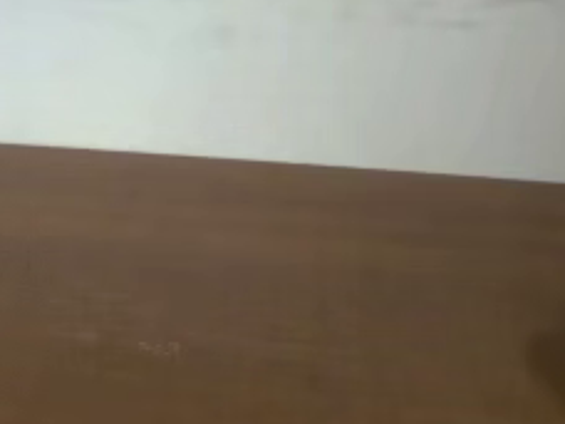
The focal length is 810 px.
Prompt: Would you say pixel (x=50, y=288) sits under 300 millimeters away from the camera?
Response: no

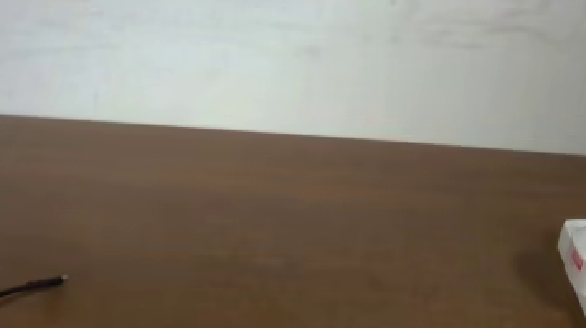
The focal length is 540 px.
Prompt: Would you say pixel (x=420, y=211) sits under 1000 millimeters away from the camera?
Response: yes

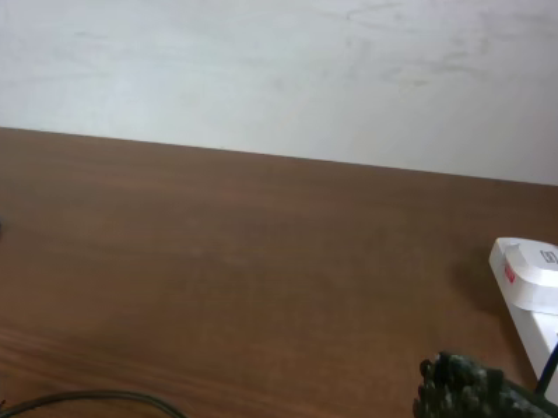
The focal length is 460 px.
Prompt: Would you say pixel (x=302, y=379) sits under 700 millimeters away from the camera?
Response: yes

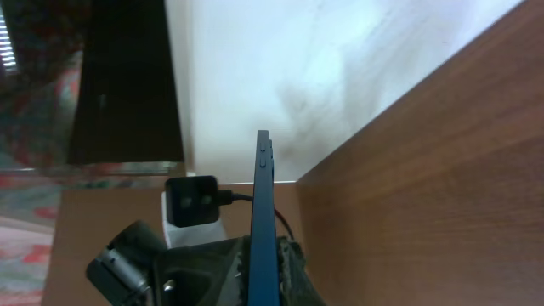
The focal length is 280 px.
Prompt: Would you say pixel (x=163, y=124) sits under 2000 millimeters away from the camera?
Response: yes

